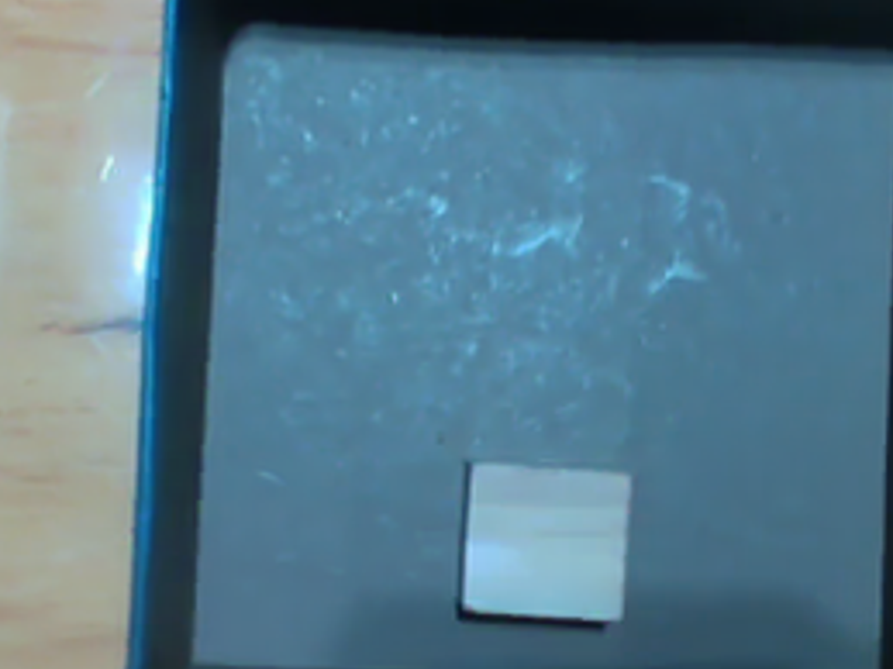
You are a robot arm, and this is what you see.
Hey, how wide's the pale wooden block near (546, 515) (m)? 0.030 m
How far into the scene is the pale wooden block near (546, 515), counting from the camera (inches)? 11.4 in
